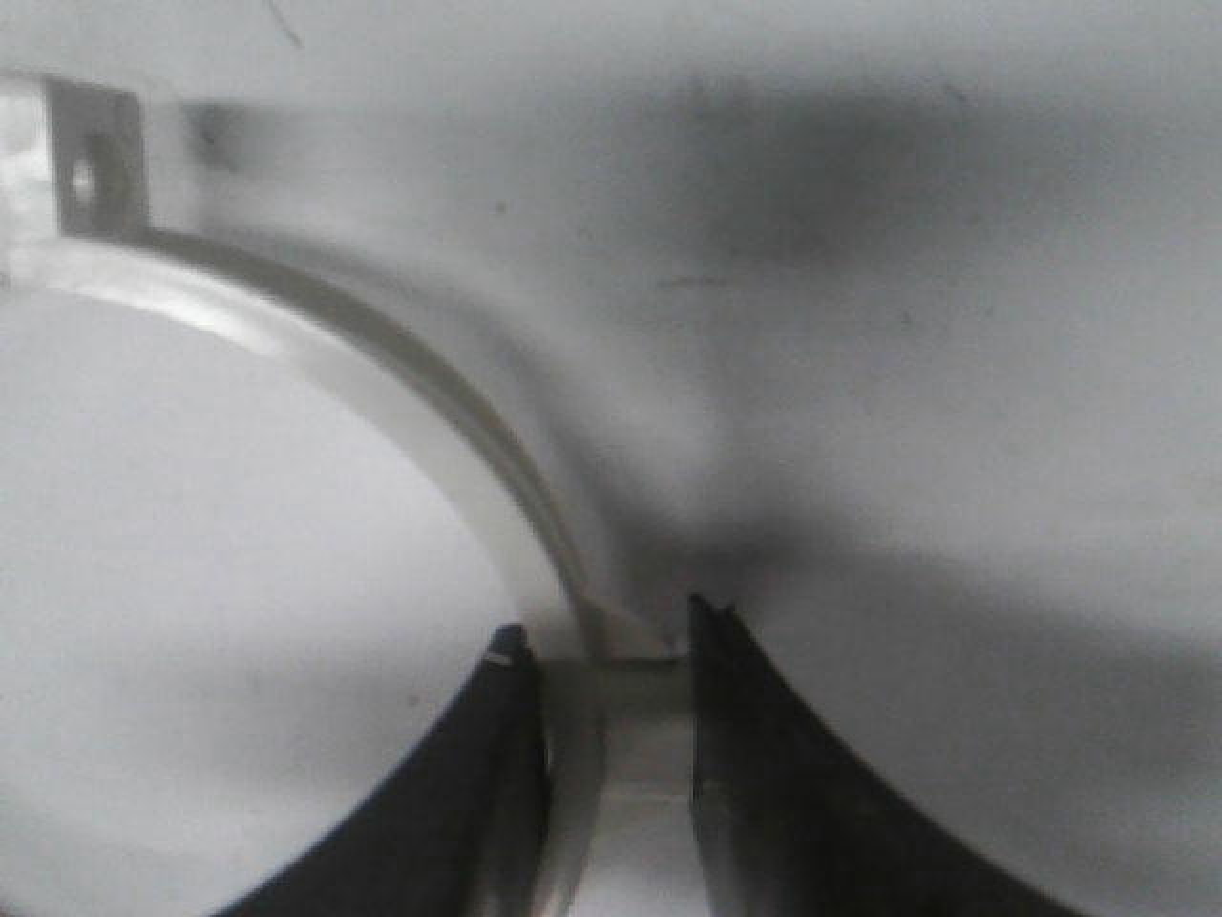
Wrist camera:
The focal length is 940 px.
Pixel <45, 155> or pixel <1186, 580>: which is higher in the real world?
Pixel <45, 155>.
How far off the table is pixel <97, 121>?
2.3 centimetres.
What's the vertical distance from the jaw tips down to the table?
2.1 centimetres.
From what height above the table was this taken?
12.9 centimetres.
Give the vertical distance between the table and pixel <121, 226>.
2.2 centimetres.
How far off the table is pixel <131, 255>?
2.8 centimetres.
